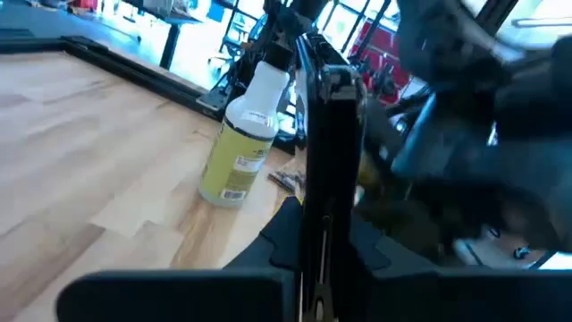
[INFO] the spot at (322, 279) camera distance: 7.9 cm
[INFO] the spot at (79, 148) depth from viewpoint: 36.9 cm
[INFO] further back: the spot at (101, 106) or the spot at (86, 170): The spot at (101, 106)
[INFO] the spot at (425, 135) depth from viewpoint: 20.2 cm
